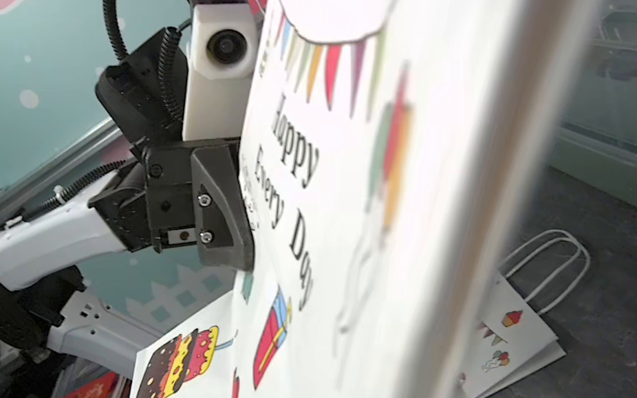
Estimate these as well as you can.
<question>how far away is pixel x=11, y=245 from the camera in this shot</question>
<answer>Around 430 millimeters.</answer>
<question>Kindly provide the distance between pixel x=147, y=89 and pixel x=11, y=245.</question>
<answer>Around 242 millimeters.</answer>
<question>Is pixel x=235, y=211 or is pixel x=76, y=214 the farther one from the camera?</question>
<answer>Pixel x=76, y=214.</answer>
